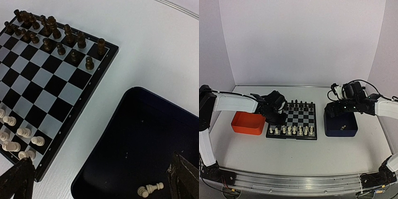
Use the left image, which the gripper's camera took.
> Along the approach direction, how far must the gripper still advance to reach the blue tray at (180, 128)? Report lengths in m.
0.135 m
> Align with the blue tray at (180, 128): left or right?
right
